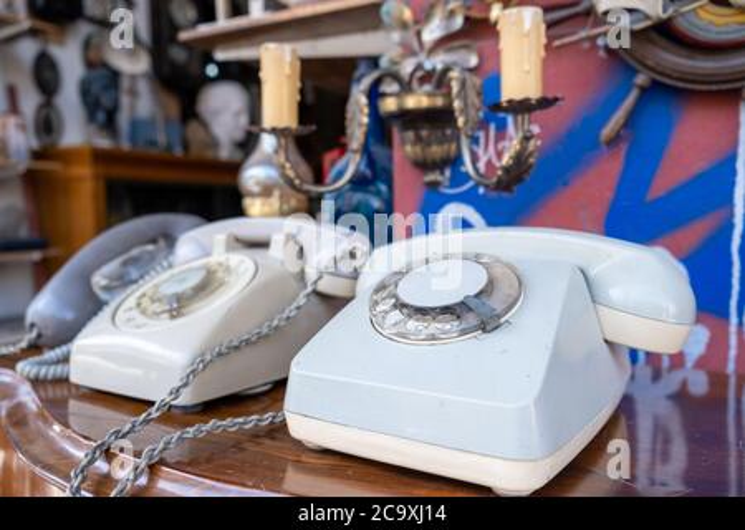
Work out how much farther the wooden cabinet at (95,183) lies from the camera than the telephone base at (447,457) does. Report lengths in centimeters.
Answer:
It's 154.7 cm deeper.
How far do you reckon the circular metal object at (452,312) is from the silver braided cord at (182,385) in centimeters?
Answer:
Estimated: 16.7 cm.
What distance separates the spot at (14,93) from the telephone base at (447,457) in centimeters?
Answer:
I get 180.9 cm.
